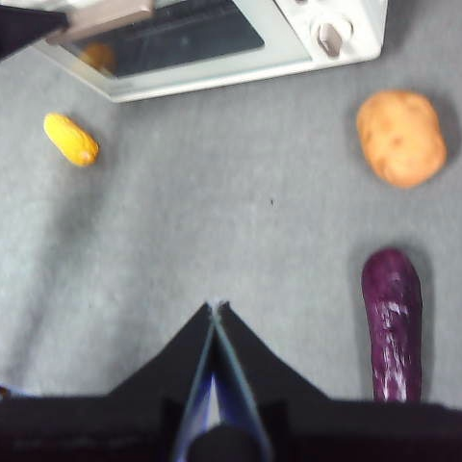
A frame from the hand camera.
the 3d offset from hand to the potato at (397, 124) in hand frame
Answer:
You'd move 5.8 in to the right, 0.9 in up and 9.7 in forward.
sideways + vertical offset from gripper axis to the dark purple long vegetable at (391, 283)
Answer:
The alignment correction needed for the dark purple long vegetable at (391, 283) in the tool frame is 5.3 in to the right and 3.5 in down.
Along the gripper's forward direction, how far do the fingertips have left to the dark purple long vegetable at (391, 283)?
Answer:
7.3 in ahead.
